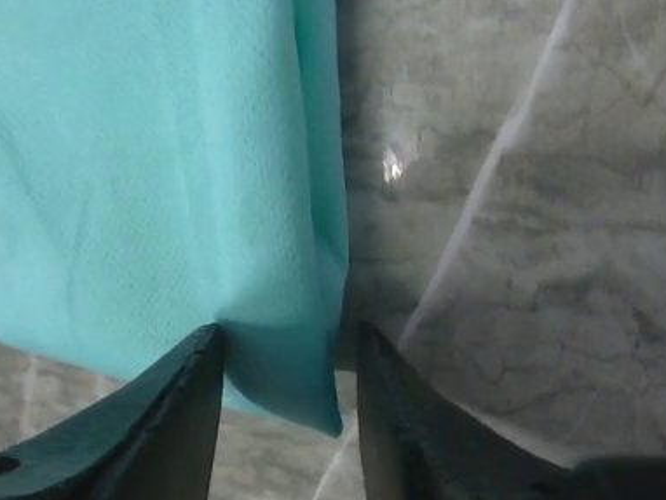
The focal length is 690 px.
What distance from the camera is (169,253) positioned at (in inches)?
5.96

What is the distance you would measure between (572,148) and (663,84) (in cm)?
1.7

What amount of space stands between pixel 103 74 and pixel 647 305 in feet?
0.37

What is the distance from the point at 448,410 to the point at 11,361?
0.591ft

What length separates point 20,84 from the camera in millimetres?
152

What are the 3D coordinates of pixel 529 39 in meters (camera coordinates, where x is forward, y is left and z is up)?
(0.112, -0.032, 0.034)

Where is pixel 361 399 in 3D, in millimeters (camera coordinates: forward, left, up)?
(141, -6, -31)

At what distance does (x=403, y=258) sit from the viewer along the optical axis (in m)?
0.14

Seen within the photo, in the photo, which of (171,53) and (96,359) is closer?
(171,53)

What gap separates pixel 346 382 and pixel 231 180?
0.194 feet

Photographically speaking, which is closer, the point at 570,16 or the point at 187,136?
the point at 570,16

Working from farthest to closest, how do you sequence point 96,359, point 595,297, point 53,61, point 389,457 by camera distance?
1. point 96,359
2. point 53,61
3. point 595,297
4. point 389,457

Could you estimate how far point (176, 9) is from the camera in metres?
0.12

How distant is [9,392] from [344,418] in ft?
0.45

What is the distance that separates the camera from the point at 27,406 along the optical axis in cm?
23.2

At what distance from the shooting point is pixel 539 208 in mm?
121

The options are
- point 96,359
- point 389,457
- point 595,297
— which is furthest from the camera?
point 96,359

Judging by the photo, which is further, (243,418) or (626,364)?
(243,418)

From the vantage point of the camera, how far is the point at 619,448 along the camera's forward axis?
0.13 meters

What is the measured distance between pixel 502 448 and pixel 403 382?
2.7 cm

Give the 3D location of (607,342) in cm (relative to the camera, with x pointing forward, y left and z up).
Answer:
(12.5, -5.0, -1.7)

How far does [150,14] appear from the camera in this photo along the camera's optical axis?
0.13 meters

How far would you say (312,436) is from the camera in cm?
17.1
